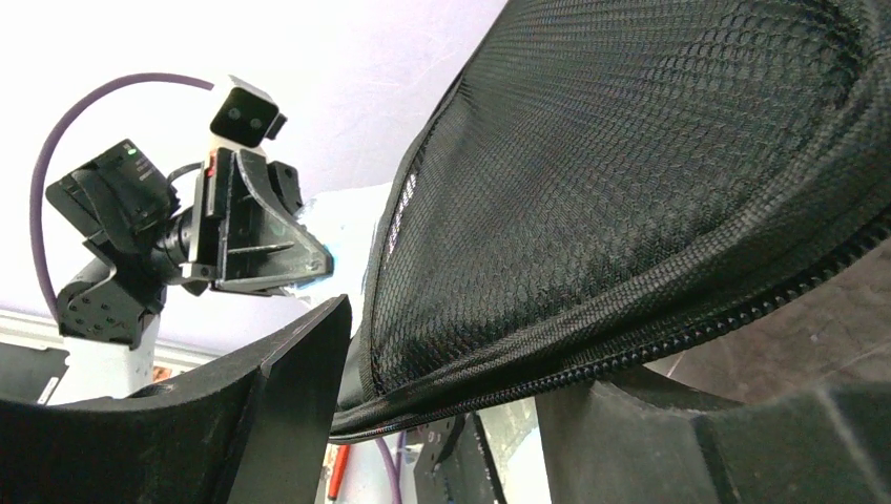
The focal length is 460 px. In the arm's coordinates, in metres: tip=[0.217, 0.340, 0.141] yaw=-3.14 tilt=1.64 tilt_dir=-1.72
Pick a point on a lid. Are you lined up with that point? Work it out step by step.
Lid: at (630, 158)
Where the gripper would land if lowered vertically: (436, 307)
Offset right in the image ~ 0.075 m
Offset up in the image ~ -0.012 m (measured parallel to the ground, though from here the point appears above the landing spot)
Image right, in the arm's axes = (cos(yaw), sin(yaw)) = (cos(-3.14), sin(-3.14)) = (-1.000, -0.002)
Image up, in the arm's axes = (-sin(yaw), cos(yaw)) = (0.002, -1.000)
Move = offset right * image right + offset up * image up = 0.075 * (-1.000, -0.002) + (-0.012) * (0.002, -1.000) = (-0.075, 0.012) m
Goal = tip + move = (0.217, 0.340) + (-0.075, 0.012) = (0.142, 0.352) m
Length of the move = sqrt((-0.075)**2 + 0.012**2) = 0.076 m
Lined up (within 0.02 m)? 0.076 >= 0.02, so no
